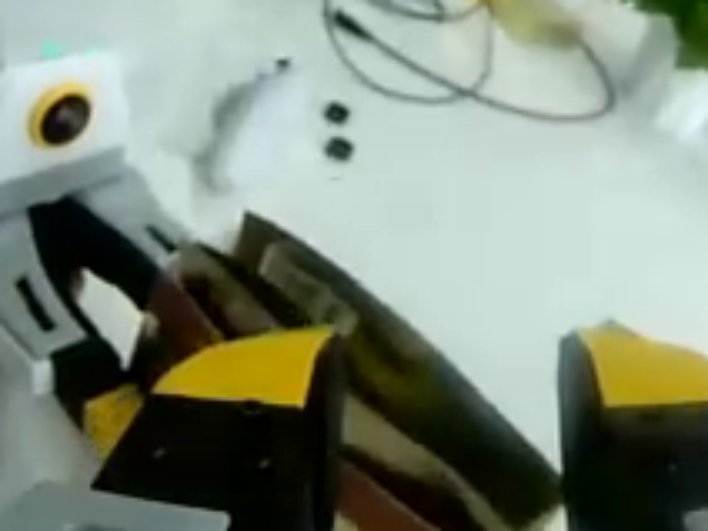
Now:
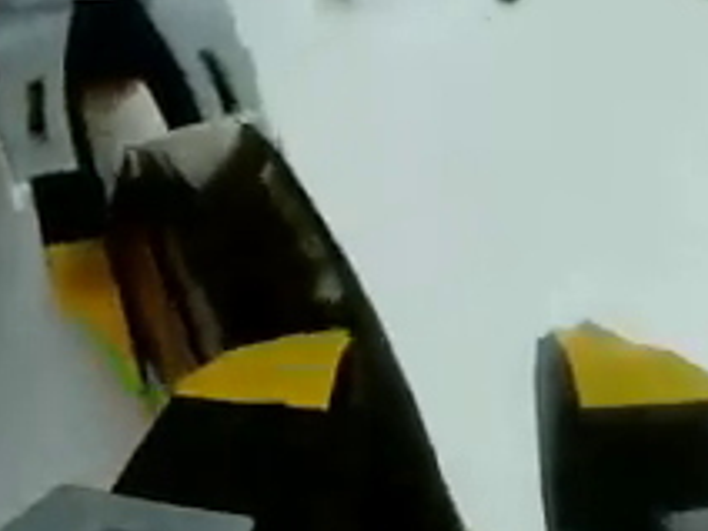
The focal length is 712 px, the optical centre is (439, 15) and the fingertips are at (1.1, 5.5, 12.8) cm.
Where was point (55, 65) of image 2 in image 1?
[32, 262]
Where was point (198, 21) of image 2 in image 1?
[131, 208]
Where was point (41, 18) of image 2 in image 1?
[6, 227]
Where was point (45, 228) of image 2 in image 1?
[64, 400]
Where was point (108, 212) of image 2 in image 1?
[126, 371]
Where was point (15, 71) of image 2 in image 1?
out of view
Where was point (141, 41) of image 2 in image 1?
[93, 231]
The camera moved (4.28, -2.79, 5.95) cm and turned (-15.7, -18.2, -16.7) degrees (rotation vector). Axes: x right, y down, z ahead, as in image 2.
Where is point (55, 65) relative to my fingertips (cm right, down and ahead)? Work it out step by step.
In image 1: (32, 262)
Lens distortion: too large to triangulate
Depth by eye ≈ 20.3 cm
Right of the camera ≈ -12.3 cm
Down from the camera ≈ 1.6 cm
From the fingertips = (right, down, depth) - fingertips = (-12.3, 1.6, 20.3) - (1.1, 5.5, 12.8) = (-13.4, -3.9, 7.5) cm
Would closing now pinch that exact spot? no
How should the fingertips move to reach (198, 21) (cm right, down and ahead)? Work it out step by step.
In image 1: (131, 208)
Lens distortion: too large to triangulate
Depth by eye ≈ 23.9 cm
Right of the camera ≈ -8.4 cm
Down from the camera ≈ 0.2 cm
From the fingertips = (right, down, depth) - fingertips = (-8.4, 0.2, 23.9) - (1.1, 5.5, 12.8) = (-9.5, -5.3, 11.1) cm
Would closing now pinch that exact spot? no
